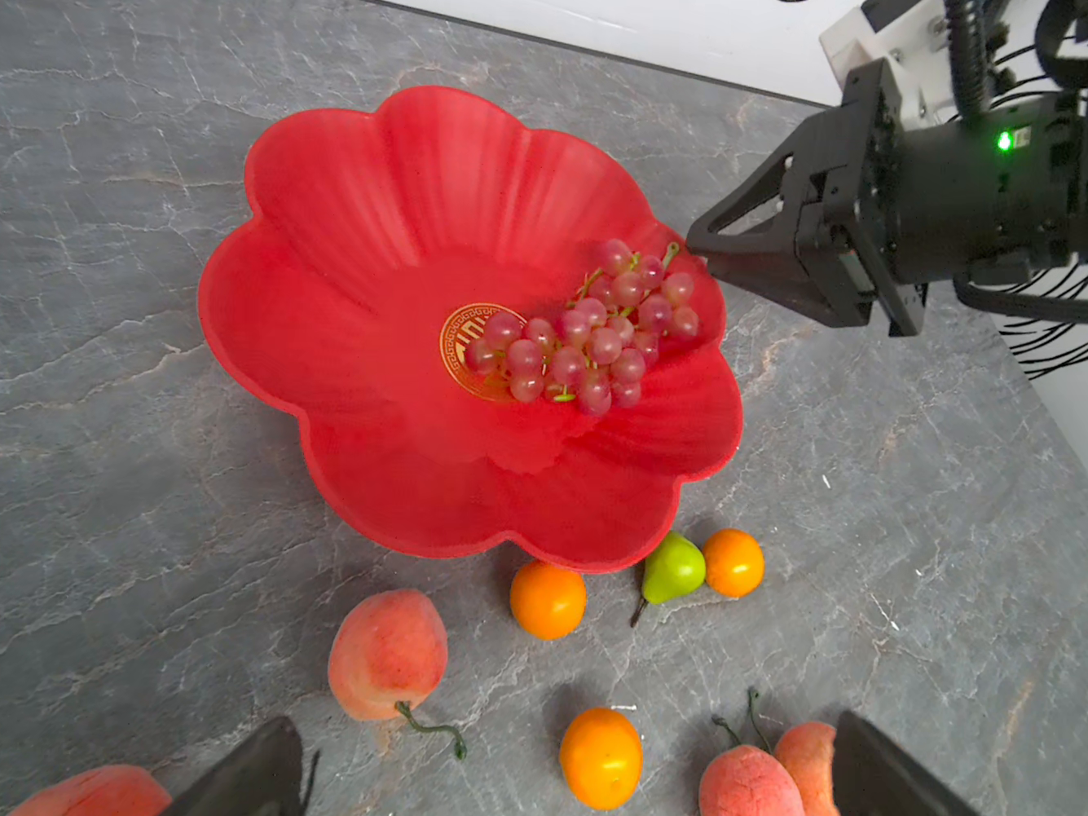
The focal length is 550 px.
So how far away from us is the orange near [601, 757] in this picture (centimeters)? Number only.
21.0

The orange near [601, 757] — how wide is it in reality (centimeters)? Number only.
3.3

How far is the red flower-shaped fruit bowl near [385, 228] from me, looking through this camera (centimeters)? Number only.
29.1

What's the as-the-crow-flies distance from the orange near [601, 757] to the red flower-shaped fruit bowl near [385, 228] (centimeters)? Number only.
25.6

